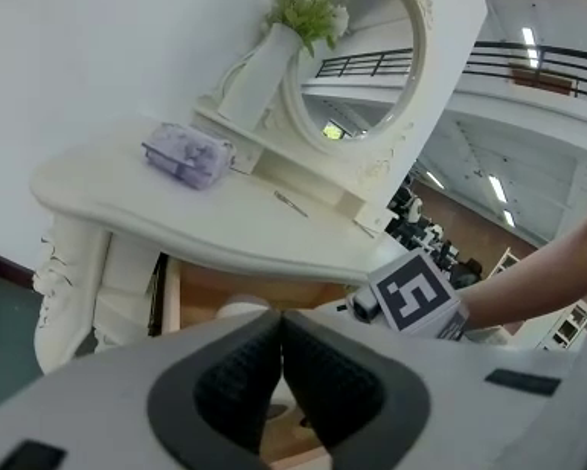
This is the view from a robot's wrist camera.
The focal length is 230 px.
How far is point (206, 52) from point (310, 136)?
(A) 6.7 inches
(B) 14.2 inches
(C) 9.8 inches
(B) 14.2 inches
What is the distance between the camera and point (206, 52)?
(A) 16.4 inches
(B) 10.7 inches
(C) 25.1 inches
(A) 16.4 inches
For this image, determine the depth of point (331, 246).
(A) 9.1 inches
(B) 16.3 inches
(B) 16.3 inches
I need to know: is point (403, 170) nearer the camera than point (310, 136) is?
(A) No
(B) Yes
(A) No
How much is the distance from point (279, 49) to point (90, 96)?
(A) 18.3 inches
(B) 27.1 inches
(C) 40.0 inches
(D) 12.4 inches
(A) 18.3 inches
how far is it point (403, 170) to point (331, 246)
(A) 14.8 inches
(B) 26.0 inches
(B) 26.0 inches
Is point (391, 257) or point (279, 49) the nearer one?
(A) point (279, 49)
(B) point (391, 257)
(A) point (279, 49)
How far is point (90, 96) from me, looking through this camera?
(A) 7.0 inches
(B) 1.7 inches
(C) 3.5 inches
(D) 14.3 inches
(D) 14.3 inches
